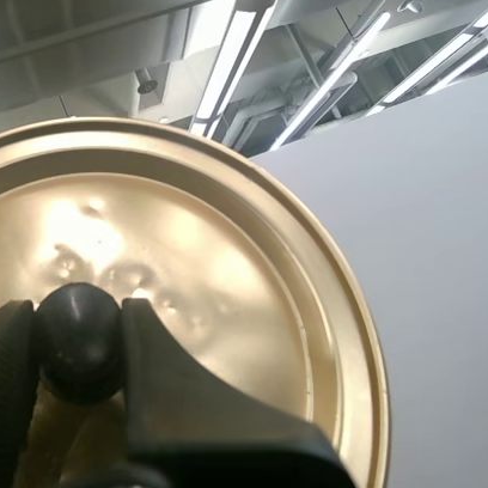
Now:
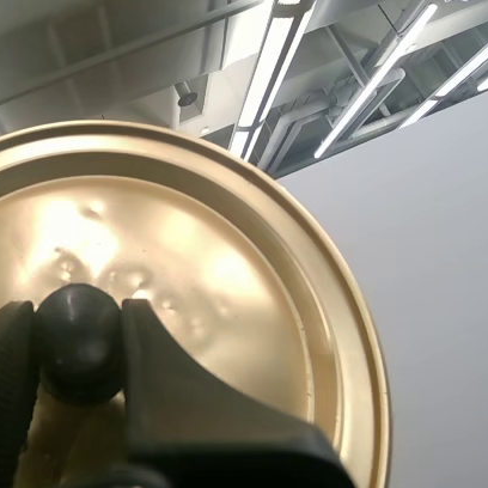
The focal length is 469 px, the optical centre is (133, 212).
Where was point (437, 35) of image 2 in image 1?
[388, 43]
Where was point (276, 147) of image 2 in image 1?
[233, 141]
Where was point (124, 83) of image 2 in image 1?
[84, 65]
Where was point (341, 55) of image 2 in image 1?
[299, 55]
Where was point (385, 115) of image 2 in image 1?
[337, 117]
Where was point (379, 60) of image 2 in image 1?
[334, 63]
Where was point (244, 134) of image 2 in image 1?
[202, 126]
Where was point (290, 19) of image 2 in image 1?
[252, 14]
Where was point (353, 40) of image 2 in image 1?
[310, 41]
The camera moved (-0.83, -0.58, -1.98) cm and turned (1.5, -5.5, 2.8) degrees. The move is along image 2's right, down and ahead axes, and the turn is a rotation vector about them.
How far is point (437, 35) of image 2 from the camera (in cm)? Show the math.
In image 1: (388, 43)
Lens distortion: small
With the camera's turn undone = (388, 43) rotated by (-1.5, 5.5, -2.8) degrees = (438, 33)
Disparity in y = 33 − 35 = -2 px, too small to triangulate
Depth by eye ≈ 310.4 cm
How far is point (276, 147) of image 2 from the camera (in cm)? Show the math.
In image 1: (233, 141)
Lens distortion: small
With the camera's turn undone = (233, 141) rotated by (-1.5, 5.5, -2.8) degrees = (277, 146)
Disparity in x = 277 − 276 = 1 px, too small to triangulate
Depth by eye ≈ 424.6 cm
